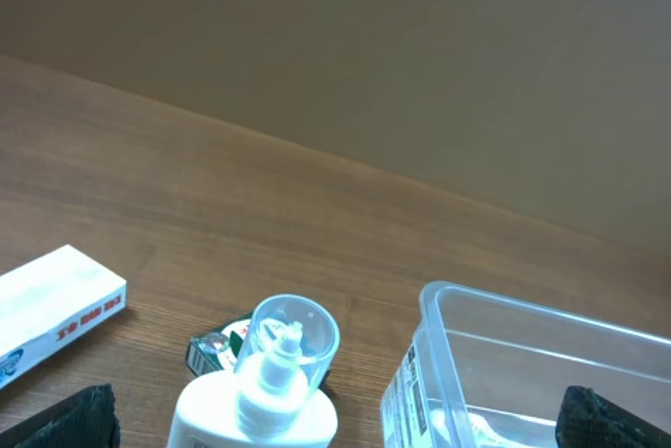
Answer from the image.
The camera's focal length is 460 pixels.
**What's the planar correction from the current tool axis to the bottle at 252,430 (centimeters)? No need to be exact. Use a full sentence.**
The gripper should go 3 centimeters to the left and 5 centimeters down.

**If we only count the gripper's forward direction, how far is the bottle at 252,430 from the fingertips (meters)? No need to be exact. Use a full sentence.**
The bottle at 252,430 lies ahead of the gripper tips, along the gripper axis, by 0.04 meters.

